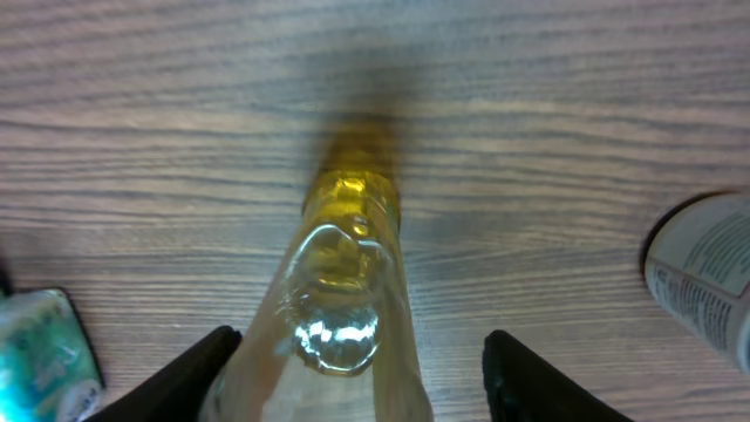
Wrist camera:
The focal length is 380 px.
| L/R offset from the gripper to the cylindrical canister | Right by 13.9 cm. |
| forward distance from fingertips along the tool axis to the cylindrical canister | 6.9 cm. |
